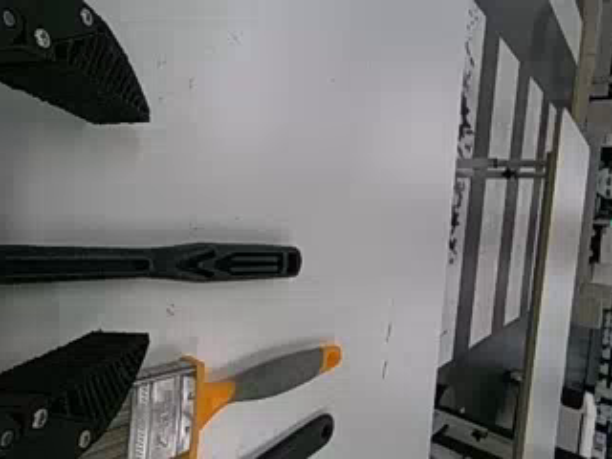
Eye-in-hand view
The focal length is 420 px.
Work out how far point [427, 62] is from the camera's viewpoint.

~16.4 in

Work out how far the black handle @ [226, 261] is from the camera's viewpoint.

~8.7 in

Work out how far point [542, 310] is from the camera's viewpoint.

~41.8 in

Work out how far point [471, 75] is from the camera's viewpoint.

~99.4 in

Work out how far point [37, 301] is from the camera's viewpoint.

~6.5 in

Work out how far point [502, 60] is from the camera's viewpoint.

~117.1 in

